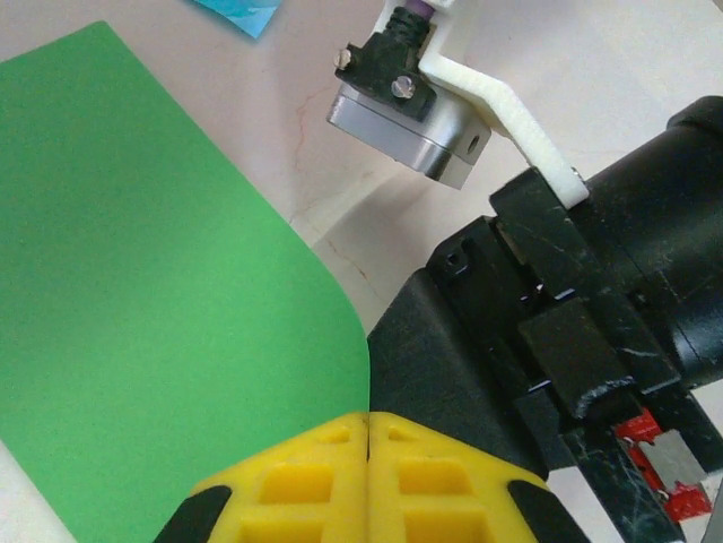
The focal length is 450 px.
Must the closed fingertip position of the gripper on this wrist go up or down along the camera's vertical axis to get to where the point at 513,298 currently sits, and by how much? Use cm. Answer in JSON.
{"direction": "up", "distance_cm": 2.8}

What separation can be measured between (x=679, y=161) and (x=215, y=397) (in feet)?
0.469

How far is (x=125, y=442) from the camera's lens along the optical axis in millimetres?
133

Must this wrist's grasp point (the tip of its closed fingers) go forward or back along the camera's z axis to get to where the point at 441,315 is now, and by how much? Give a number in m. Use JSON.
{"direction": "forward", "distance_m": 0.019}

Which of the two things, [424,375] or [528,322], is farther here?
[424,375]

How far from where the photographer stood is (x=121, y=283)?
146mm

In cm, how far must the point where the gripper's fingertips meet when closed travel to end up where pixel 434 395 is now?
2.6

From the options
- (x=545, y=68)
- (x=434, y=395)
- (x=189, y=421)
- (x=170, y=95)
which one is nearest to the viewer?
(x=434, y=395)

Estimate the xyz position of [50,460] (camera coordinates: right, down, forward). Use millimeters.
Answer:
(-89, 54, 125)

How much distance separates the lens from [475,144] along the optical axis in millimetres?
139

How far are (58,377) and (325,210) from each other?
0.353 feet

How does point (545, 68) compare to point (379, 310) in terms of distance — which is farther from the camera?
point (545, 68)

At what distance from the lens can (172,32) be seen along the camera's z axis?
181 millimetres

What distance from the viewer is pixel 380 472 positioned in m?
0.067

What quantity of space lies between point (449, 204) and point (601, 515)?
0.492 feet

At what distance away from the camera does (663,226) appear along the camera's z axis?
0.092 metres

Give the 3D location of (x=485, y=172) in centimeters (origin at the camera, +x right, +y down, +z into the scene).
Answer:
(6.2, -4.9, 22.3)

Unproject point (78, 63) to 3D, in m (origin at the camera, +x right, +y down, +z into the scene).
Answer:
(-0.105, -0.077, 0.163)

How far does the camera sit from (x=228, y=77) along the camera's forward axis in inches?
7.26

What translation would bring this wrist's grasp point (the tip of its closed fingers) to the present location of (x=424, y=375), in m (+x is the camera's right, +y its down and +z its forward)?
(0.014, -0.008, 0.021)

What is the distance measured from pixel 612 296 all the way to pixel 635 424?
2.4cm

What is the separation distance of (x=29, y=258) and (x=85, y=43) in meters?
0.086

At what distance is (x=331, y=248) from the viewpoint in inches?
7.02

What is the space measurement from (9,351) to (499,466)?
0.456ft

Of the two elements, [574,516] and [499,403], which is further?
[574,516]

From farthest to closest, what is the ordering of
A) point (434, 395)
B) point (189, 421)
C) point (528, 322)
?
point (189, 421) → point (434, 395) → point (528, 322)

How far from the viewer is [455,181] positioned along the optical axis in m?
0.143
